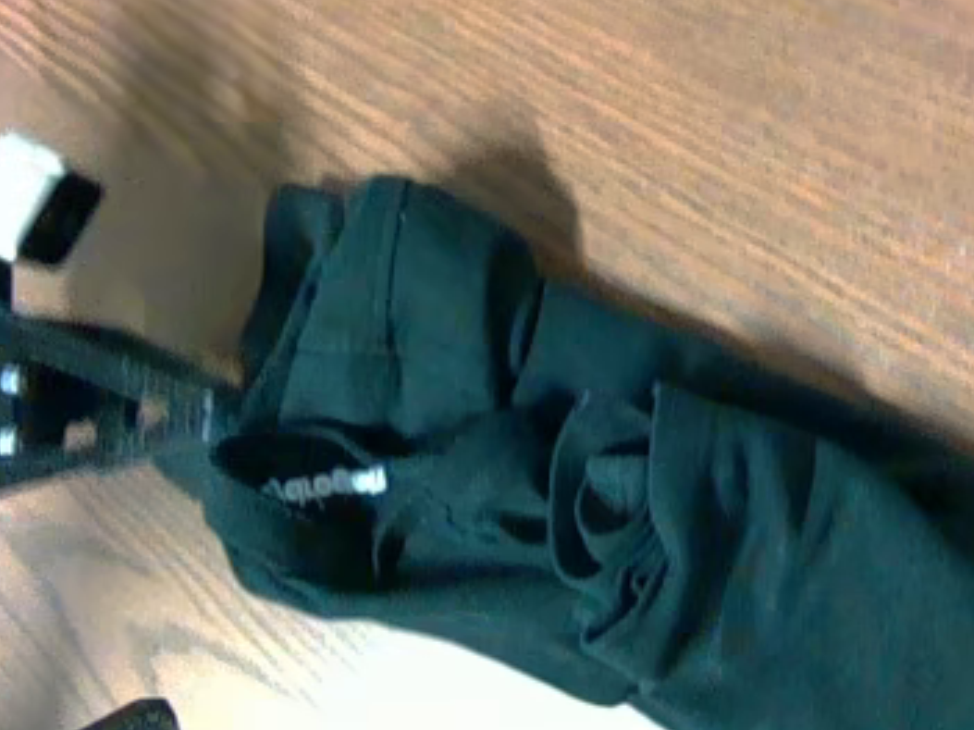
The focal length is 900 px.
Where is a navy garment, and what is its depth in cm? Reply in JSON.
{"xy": [525, 481], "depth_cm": 30.5}
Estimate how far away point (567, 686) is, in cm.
34.1
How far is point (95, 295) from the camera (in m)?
0.46
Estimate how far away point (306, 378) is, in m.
0.34
